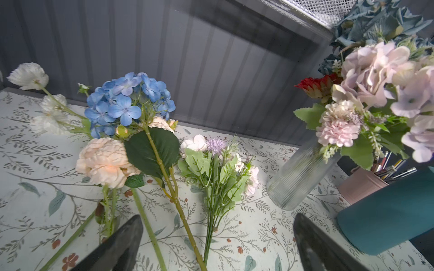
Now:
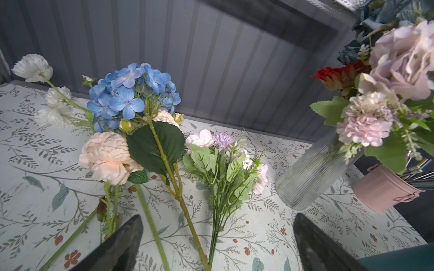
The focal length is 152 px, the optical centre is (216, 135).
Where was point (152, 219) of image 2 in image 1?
[149, 221]
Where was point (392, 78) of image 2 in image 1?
[358, 89]
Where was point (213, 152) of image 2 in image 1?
[207, 156]
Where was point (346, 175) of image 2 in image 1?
[332, 176]
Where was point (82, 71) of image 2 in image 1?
[77, 79]
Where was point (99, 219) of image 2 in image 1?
[98, 221]
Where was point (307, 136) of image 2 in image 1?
[295, 140]
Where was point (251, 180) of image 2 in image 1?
[242, 182]
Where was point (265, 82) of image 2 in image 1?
[255, 90]
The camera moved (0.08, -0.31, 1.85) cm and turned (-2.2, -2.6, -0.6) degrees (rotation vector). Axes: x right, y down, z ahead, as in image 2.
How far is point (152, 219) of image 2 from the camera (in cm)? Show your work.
Match in image 1: (149, 221)
Lens distortion: small, but non-square pixels can throw off triangulation
Depth by eye ≈ 25.2 cm
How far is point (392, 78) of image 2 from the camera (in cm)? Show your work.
Match in image 1: (358, 89)
Lens distortion: small
Corrected for the turn = (358, 89) rotated by (2.2, 2.6, 0.6) degrees = (374, 82)
Shift in x = 374 - 392 = -18 px
Pixels from centre = 374 - 216 = 158 px
Depth = (focal length × move right - pixels from centre × move ahead) / shift = (152 × 0.08 - 158 × 1.85) / (-18) = (12.16 - 292.3) / (-18) = -280.14 / (-18) = 15.6 cm
